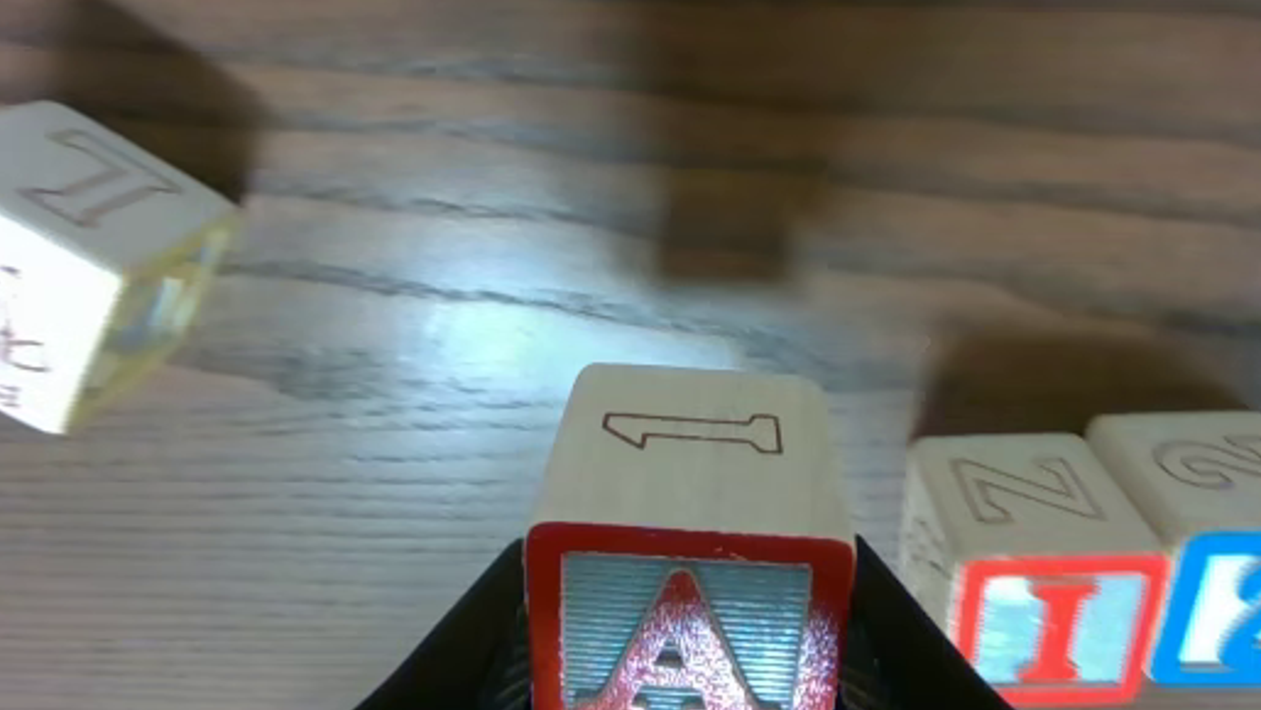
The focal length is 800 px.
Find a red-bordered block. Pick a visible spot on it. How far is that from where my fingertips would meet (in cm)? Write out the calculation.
Where the fingertips would meet: pixel (667, 578), depth ≈ 9.5 cm
Red-bordered block: pixel (1054, 613), depth ≈ 11.2 cm
Ahead = object depth − fingertip depth = 11.2 − 9.5 = 1.7 cm
Right of the fingertips ≈ 5.5 cm
Down from the fingertips ≈ 1.1 cm
Distance = √(ahead² + right² + down²) = √(1.7² + 5.5² + 1.1²) = 5.9 cm
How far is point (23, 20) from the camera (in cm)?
11.2
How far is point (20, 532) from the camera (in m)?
0.150
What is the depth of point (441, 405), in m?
0.137
